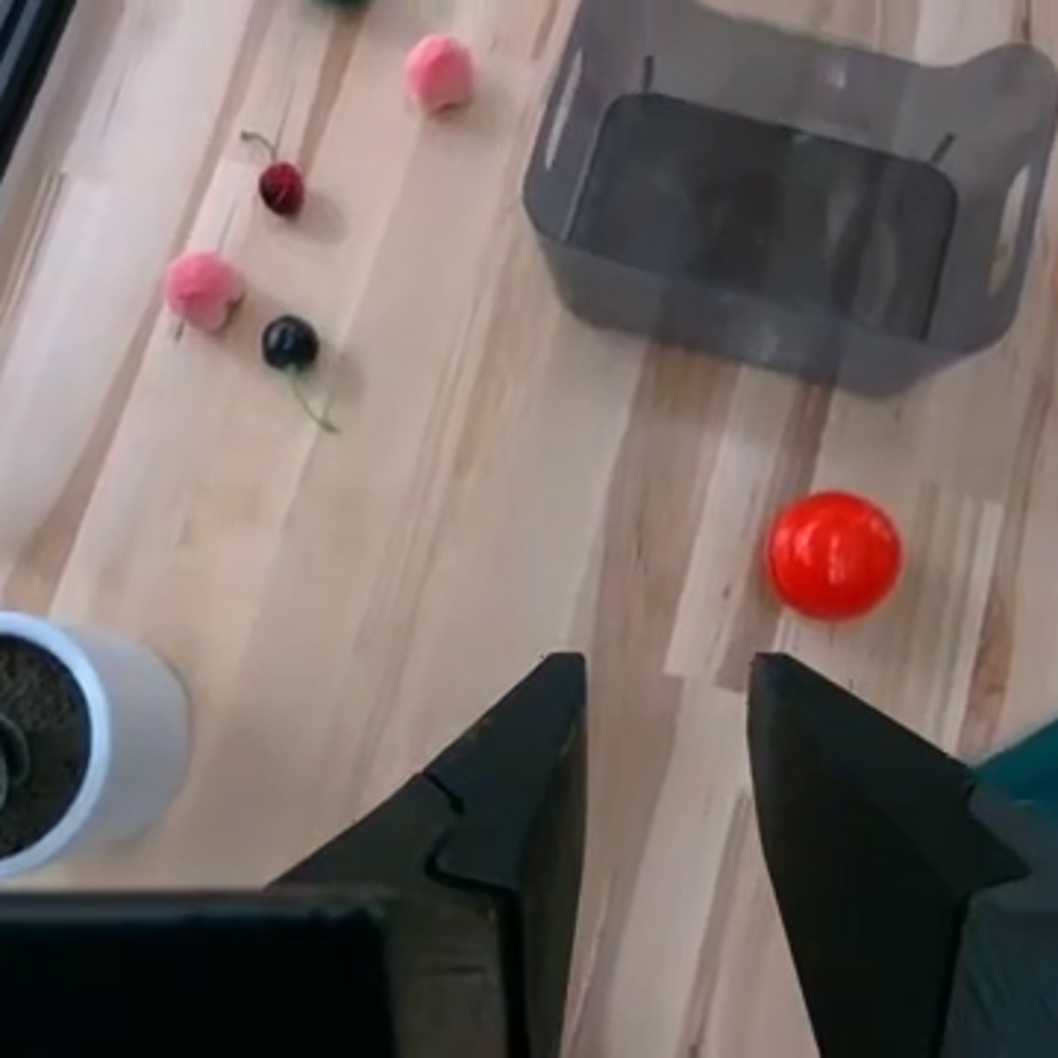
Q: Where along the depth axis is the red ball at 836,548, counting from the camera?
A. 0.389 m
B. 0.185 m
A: A. 0.389 m
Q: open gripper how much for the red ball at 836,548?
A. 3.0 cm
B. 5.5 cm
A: B. 5.5 cm
